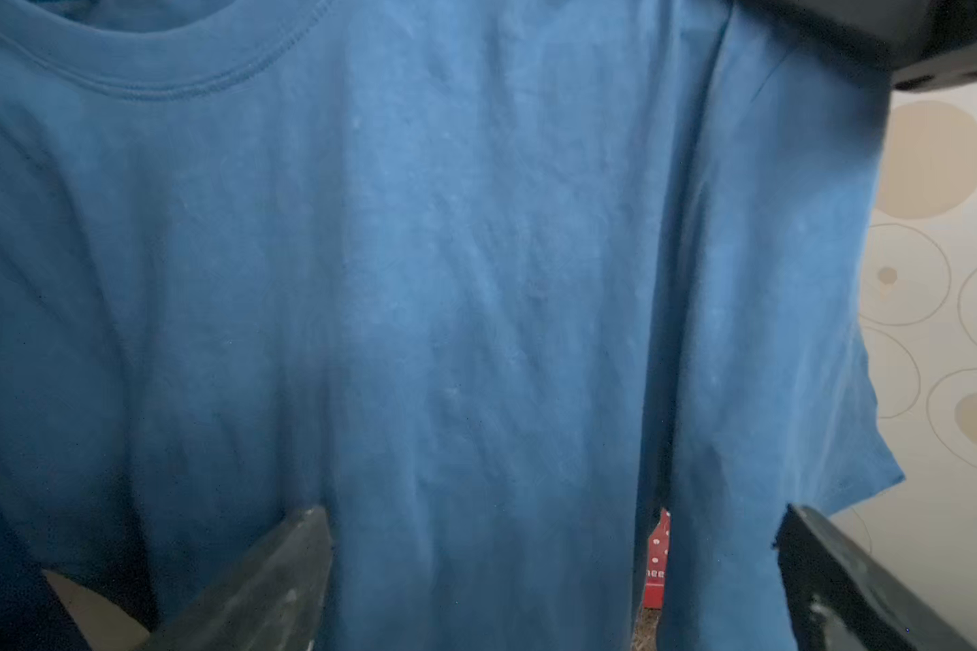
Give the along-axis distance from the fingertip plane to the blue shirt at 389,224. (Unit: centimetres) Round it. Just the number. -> 5
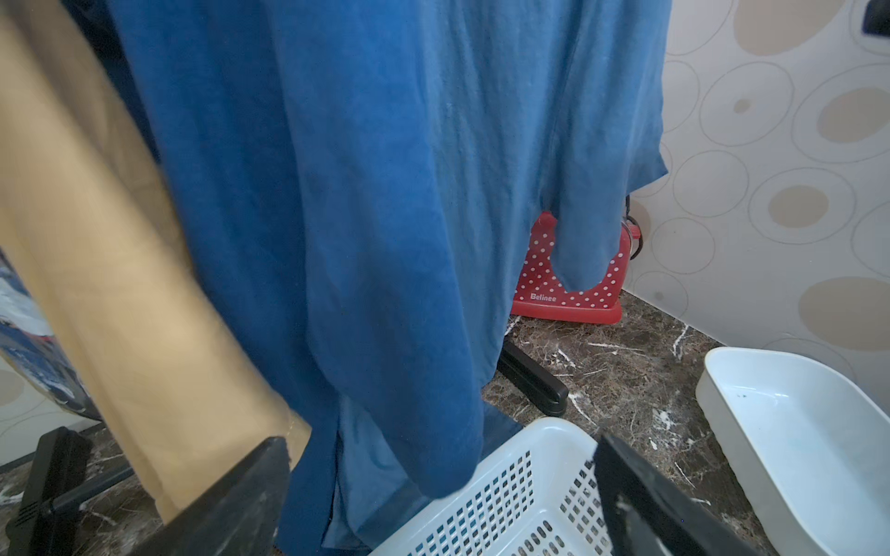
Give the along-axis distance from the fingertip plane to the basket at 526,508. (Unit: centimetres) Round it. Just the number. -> 13
